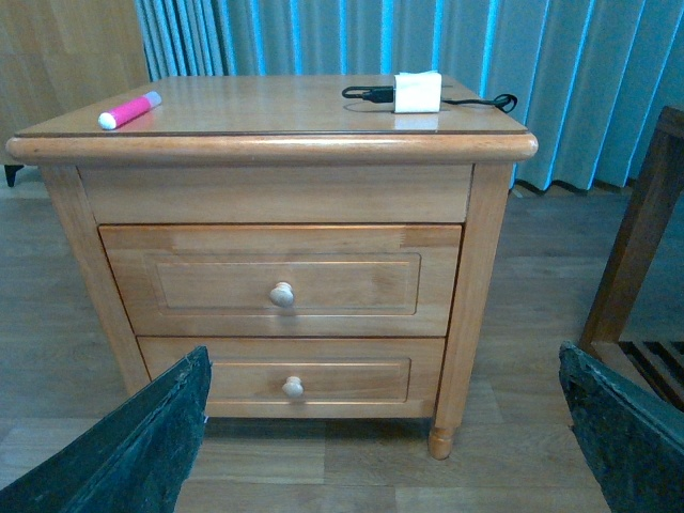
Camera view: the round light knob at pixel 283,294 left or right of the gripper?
Left
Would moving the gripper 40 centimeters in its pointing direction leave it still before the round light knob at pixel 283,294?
No
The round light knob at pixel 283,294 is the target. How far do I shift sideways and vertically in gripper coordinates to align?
7.1 centimeters to the left, then 18.5 centimeters down
